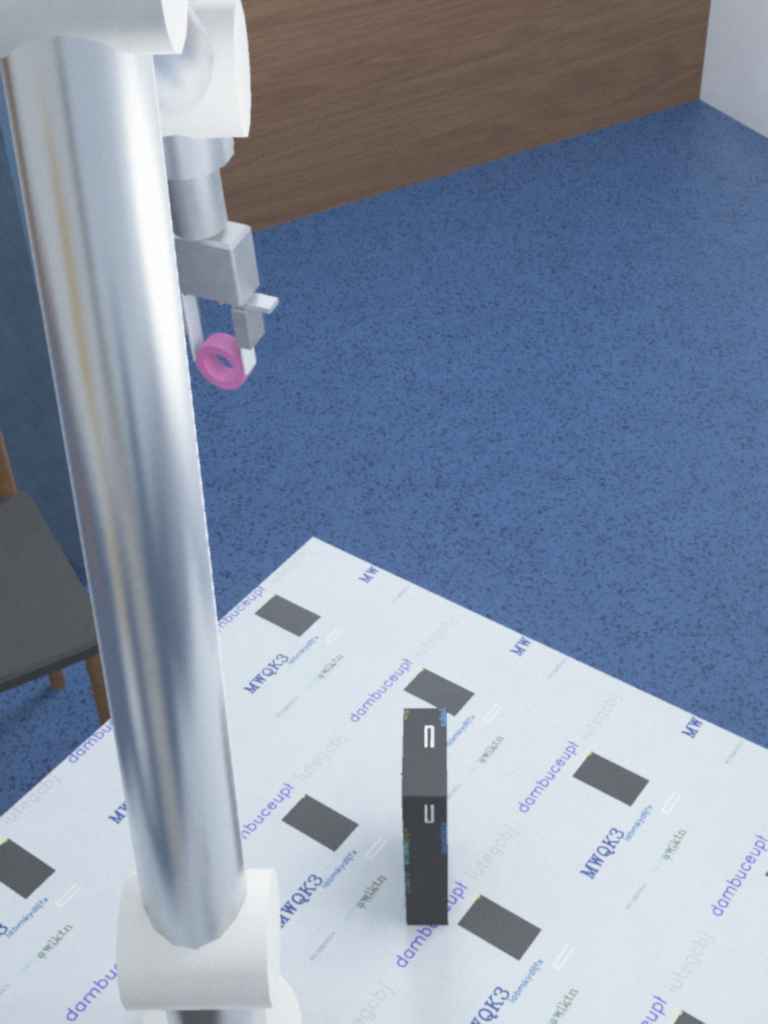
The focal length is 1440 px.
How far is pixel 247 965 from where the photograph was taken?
40.31 inches

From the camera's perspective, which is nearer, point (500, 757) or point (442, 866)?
point (442, 866)

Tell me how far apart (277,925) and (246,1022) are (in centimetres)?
7.9

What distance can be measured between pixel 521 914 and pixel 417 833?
0.522 feet

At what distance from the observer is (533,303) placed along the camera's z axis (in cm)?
357.1

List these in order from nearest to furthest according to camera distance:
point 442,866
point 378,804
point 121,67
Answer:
point 121,67 < point 442,866 < point 378,804

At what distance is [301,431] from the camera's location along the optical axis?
10.509ft

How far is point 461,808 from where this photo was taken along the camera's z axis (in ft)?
4.432

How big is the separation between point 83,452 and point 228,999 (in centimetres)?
44.5

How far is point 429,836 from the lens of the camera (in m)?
1.172

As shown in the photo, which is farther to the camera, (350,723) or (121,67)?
(350,723)

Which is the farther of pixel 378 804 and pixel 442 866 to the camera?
pixel 378 804

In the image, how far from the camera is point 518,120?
4119 millimetres

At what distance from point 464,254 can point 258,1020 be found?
9.399ft

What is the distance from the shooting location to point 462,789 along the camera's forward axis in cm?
136.8

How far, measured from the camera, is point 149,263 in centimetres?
76.6

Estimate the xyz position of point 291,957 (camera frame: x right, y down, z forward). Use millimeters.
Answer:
(-80, 383, 1236)

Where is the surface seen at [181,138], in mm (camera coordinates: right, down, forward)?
(-152, -280, 1076)

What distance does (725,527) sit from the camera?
9.556ft

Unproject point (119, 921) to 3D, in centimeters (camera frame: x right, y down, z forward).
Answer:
(-19.0, 29.4, 103.3)

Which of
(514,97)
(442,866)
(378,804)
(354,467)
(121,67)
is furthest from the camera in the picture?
(514,97)

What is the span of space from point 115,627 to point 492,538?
81.27 inches

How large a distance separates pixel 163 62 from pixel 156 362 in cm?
20.1
